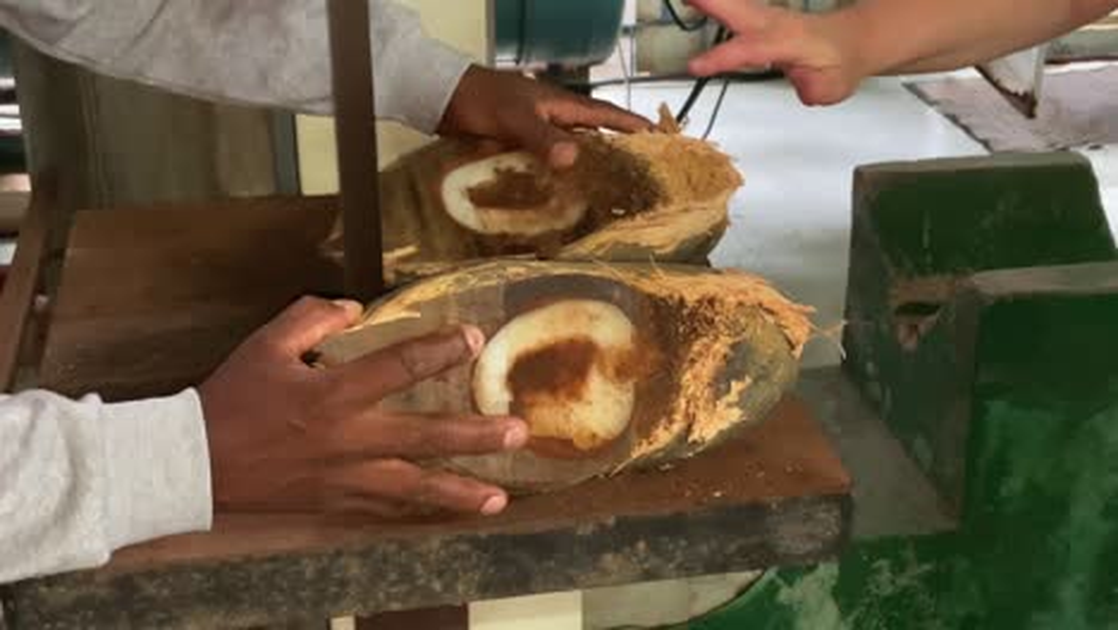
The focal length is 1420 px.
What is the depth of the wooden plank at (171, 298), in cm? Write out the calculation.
Opposite edges: (51, 305), (341, 283)
Actual span ~ 20.0 cm
Apparent span = sqrt((341 - 51)**2 + (305 - 283)**2) = 291 px
Depth = focal length * actual span / apparent span = 1420 * 20.0 / 291 = 97.6 cm
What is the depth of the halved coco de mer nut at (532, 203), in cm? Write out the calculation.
Opposite edges: (381, 211), (742, 184)
Actual span ~ 24.1 cm
Apparent span = sqrt((742 - 381)**2 + (211 - 184)**2) = 362 px
Depth = focal length * actual span / apparent span = 1420 * 24.1 / 362 = 94.5 cm
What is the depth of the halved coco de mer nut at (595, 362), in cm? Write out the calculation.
Opposite edges: (317, 350), (803, 350)
Actual span ~ 26.3 cm
Apparent span = 803 - 317 = 486 px
Depth = focal length * actual span / apparent span = 1420 * 26.3 / 486 = 76.8 cm
